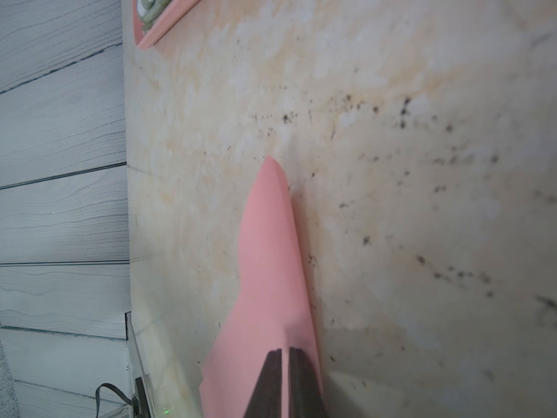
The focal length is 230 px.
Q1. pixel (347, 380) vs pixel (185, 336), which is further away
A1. Pixel (185, 336)

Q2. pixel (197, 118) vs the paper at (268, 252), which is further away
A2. Pixel (197, 118)

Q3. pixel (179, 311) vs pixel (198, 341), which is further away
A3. Pixel (179, 311)

